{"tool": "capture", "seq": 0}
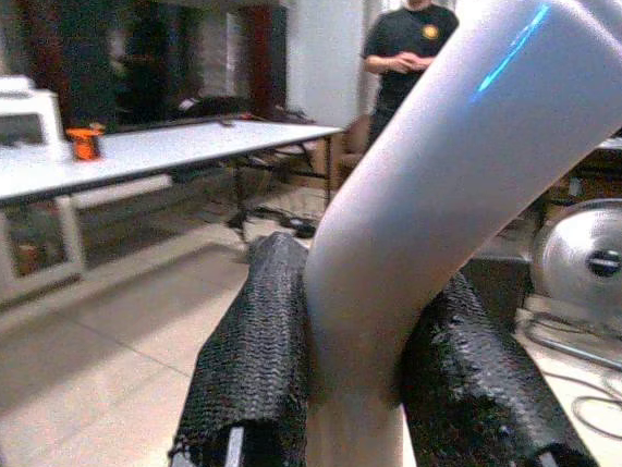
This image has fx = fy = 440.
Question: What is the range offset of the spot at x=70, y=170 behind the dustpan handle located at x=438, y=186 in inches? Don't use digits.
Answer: Thirty-nine inches.

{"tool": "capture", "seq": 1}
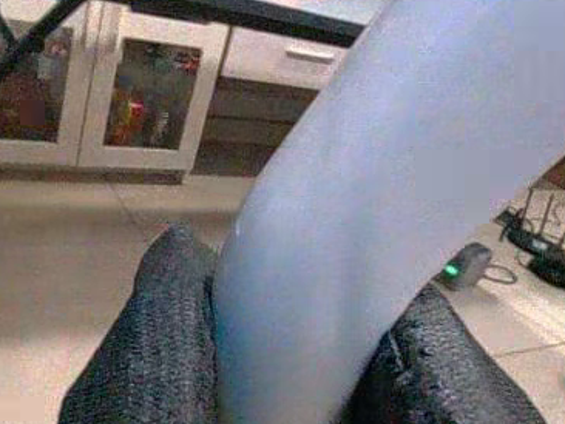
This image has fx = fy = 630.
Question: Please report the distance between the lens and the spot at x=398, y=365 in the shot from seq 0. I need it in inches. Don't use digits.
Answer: Three inches.

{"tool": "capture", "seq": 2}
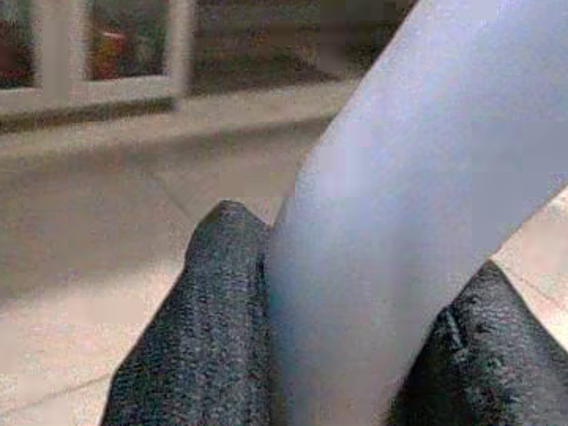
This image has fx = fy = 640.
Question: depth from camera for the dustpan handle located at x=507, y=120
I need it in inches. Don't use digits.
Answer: Two inches.

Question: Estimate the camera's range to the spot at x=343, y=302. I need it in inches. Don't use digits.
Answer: Three inches.

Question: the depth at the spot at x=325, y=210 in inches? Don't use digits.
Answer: Three inches.

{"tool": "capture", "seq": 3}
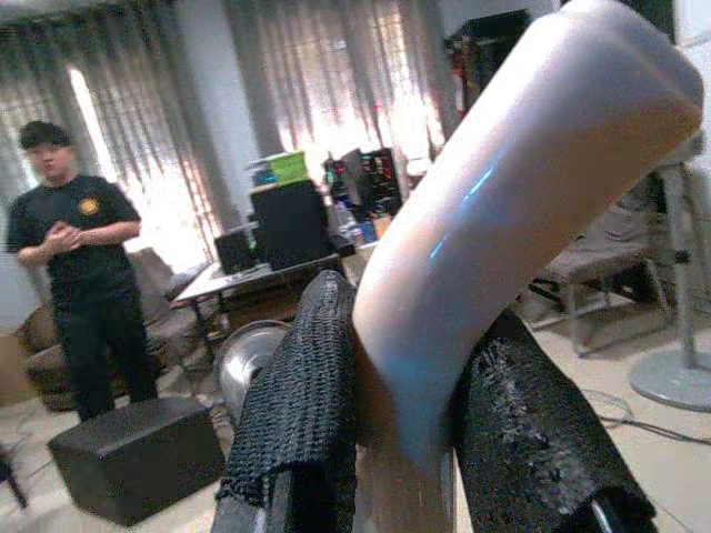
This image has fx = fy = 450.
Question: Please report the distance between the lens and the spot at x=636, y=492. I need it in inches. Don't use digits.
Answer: Two inches.

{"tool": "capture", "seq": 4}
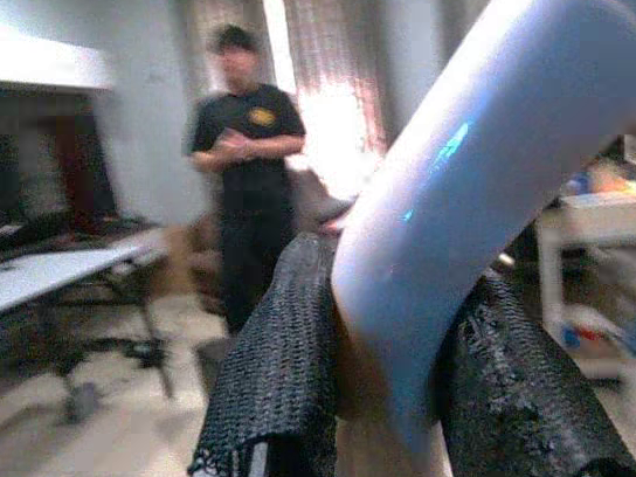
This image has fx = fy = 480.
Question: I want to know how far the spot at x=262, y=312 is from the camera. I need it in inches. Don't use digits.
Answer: Three inches.

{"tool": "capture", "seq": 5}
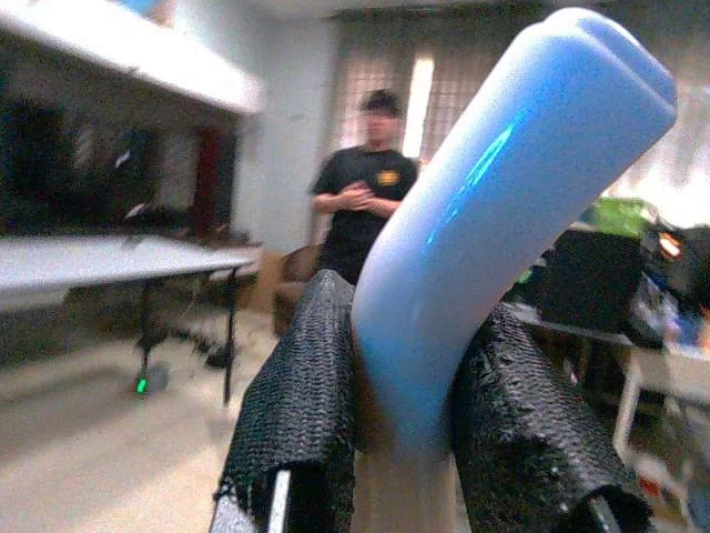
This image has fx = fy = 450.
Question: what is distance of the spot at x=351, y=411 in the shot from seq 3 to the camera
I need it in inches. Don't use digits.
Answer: Two inches.

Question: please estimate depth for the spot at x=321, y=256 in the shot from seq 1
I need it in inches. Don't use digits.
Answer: Three inches.

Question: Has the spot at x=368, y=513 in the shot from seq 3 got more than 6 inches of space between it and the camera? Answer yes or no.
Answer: No.

